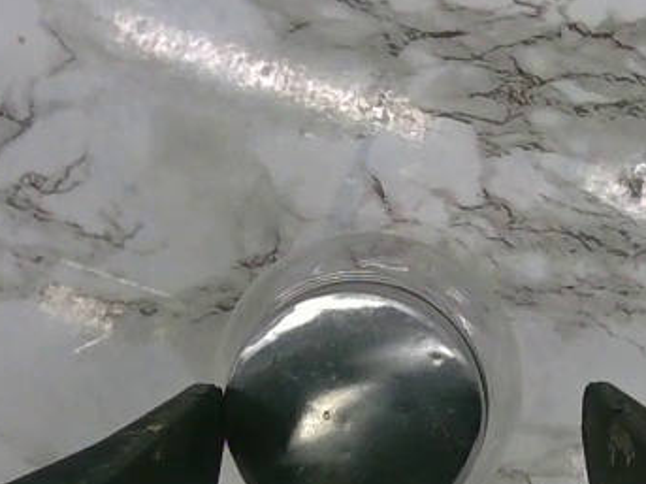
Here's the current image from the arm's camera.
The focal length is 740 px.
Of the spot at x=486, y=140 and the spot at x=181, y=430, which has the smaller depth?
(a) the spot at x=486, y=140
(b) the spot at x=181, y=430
(b)

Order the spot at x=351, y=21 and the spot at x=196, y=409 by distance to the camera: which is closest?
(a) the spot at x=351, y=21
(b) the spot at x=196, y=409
(b)

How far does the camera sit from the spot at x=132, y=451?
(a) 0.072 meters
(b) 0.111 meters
(b)

